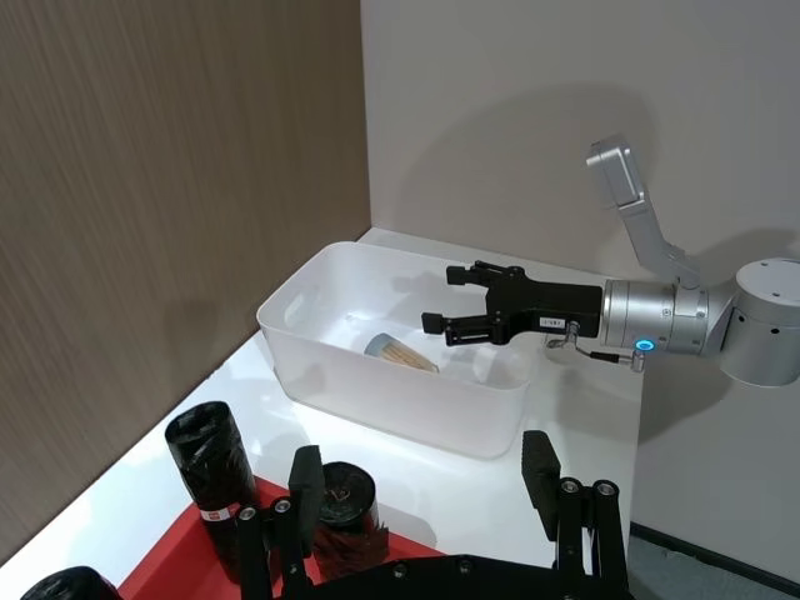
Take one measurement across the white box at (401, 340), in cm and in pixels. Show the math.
Actual size ≈ 32.5 cm
Opposite edges: (268, 299), (529, 380)
Apparent size = sqrt((529 - 268)^2 + (380 - 299)^2) = 273 px
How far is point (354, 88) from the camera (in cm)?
78.1
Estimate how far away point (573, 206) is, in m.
0.762
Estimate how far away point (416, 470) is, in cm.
50.1
